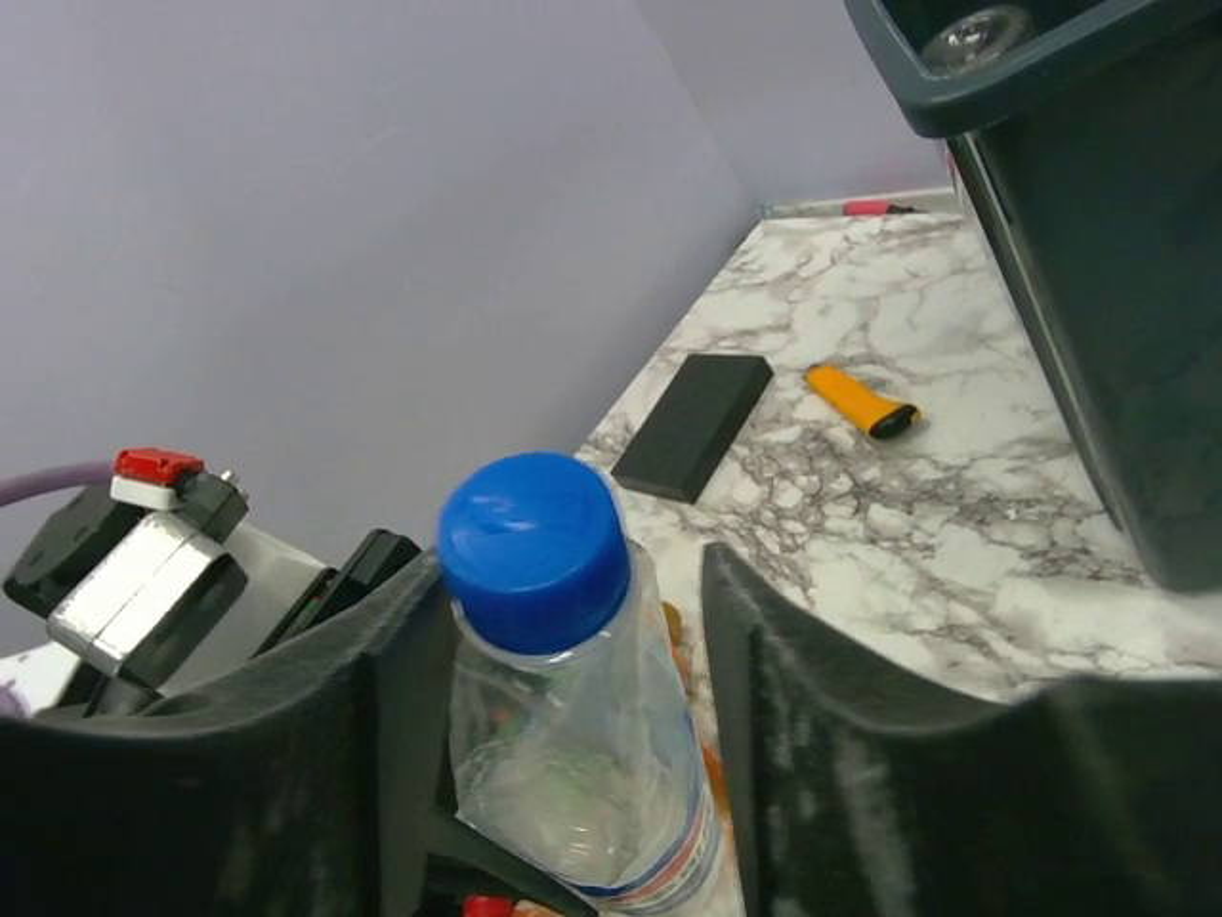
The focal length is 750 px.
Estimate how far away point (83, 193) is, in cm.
57.7
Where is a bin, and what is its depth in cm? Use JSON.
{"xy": [1083, 138], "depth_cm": 21.5}
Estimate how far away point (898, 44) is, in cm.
23.7
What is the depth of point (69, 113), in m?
0.563
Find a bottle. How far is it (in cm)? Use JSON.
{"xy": [575, 749], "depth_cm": 14.3}
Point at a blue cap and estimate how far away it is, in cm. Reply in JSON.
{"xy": [531, 549], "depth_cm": 11.5}
